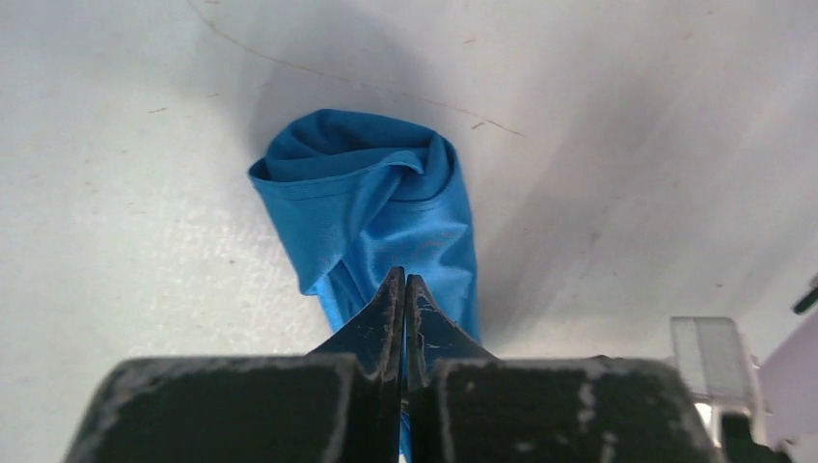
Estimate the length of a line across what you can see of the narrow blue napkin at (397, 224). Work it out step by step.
True span: about 8.0 cm
Opposite edges: (277, 229), (471, 222)
Span in pixels = sqrt((471 - 277)^2 + (229 - 222)^2) = 194 px
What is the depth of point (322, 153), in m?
0.15
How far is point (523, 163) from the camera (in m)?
0.21
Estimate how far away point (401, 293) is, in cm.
11.9
